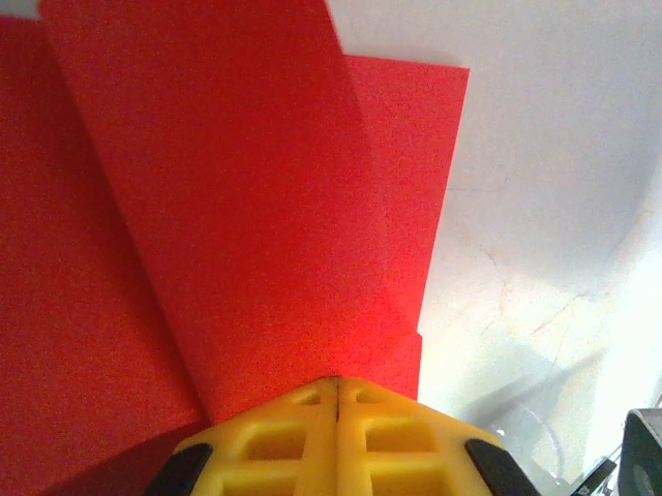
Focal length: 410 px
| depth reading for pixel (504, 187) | 0.106 m. |
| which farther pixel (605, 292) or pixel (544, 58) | Pixel (605, 292). |
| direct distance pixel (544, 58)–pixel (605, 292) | 0.148 m. |
